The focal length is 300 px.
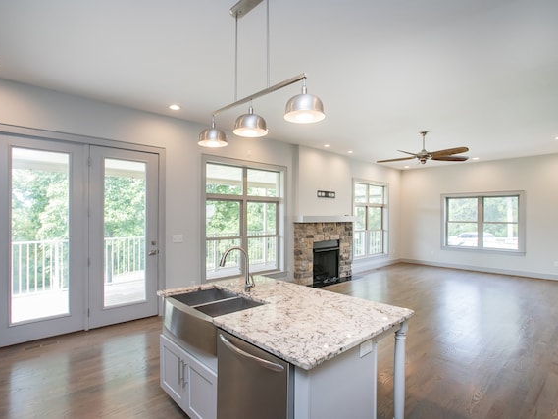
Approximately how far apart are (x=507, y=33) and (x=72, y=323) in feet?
17.4

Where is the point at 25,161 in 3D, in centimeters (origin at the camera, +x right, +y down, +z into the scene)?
(-285, -54, 345)

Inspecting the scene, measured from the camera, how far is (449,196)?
8.44 m

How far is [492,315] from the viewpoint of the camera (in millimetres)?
4449

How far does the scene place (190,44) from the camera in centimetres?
259

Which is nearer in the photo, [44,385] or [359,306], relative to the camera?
[359,306]

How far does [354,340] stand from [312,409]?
0.36 m

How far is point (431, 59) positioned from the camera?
2775mm

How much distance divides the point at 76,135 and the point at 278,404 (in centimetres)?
385

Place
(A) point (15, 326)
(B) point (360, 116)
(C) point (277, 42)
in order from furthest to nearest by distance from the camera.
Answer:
(B) point (360, 116) → (A) point (15, 326) → (C) point (277, 42)

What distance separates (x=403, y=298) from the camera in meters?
5.27

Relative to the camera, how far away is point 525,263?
720 cm

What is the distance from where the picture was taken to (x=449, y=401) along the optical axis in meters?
2.39

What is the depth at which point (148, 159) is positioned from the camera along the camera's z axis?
431 centimetres

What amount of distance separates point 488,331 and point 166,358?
389cm

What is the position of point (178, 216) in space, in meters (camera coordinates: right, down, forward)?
(-1.50, 0.10, 4.55)

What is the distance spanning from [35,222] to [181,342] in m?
2.63

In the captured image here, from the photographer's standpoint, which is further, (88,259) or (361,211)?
(361,211)

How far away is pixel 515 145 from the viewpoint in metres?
6.03

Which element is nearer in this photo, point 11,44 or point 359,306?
point 359,306

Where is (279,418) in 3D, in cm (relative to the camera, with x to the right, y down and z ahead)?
(0, 93, 135)

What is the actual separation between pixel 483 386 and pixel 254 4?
3.53 meters

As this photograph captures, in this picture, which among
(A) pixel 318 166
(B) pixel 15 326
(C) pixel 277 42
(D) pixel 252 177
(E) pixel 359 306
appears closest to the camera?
(E) pixel 359 306
